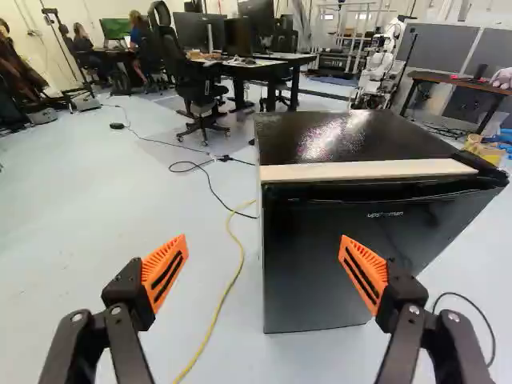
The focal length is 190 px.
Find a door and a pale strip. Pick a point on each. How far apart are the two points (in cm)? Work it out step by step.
Door: at (312, 265), depth ~ 46.0 cm
Pale strip: at (369, 170), depth ~ 35.7 cm
Gap in the image plane ~ 22.7 cm
Depth gap = 46.0 - 35.7 = 10.3 cm
Straight-line distance = sqrt(gap in the image plane**2 + depth gap**2) = sqrt(22.7**2 + 10.3**2) = 24.9 cm
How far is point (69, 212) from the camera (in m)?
1.378
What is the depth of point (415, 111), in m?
2.814
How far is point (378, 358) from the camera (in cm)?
74.3
